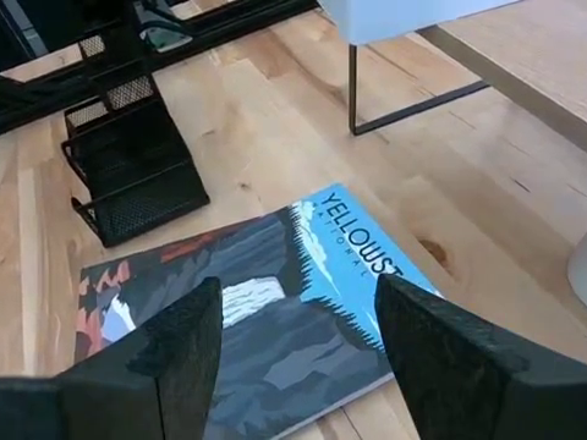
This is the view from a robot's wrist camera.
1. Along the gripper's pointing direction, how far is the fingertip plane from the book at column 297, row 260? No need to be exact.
18 cm
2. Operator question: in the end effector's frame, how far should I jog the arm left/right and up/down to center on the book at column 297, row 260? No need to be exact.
right: 2 cm, down: 8 cm
